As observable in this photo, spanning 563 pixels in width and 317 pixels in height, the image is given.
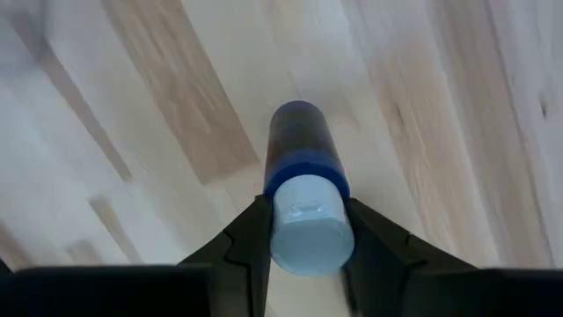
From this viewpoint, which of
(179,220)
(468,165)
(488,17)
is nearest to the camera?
(488,17)

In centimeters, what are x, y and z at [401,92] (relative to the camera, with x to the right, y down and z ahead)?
(7.5, -4.4, 18.2)

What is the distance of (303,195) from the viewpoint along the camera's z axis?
9.1 centimetres

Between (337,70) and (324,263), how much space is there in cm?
12.9

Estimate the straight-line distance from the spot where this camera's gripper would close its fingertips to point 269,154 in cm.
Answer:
3.3

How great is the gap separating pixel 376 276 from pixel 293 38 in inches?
5.80

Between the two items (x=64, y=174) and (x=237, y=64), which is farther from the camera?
(x=64, y=174)

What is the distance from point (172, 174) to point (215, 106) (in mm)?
59

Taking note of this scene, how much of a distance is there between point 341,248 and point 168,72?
158 millimetres

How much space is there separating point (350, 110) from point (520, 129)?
4.37 inches

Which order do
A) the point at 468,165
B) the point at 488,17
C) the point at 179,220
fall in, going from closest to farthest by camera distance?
the point at 488,17 < the point at 468,165 < the point at 179,220

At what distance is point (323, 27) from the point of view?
0.173 meters

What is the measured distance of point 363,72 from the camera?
0.179 m

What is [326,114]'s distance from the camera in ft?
0.616

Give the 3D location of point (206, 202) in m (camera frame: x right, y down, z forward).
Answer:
(-0.056, 0.030, 0.210)

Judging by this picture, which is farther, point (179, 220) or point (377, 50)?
point (179, 220)

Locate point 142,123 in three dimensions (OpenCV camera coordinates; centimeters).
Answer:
(-9.7, -2.5, 19.5)

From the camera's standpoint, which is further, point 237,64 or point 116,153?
point 116,153

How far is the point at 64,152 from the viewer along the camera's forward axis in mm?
204

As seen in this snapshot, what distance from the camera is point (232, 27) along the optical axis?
0.175 metres

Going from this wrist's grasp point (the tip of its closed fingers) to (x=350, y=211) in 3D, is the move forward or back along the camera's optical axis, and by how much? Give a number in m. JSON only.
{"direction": "back", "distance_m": 0.018}

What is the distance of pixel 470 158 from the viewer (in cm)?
19.2

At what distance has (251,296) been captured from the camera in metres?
0.065

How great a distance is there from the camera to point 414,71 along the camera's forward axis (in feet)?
0.583

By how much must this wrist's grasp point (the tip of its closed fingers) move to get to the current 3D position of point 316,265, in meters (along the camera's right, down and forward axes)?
(0.000, 0.014, -0.020)

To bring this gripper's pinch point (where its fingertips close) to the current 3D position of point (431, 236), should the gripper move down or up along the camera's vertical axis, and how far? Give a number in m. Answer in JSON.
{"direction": "down", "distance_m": 0.037}

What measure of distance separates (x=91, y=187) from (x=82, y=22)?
0.112m
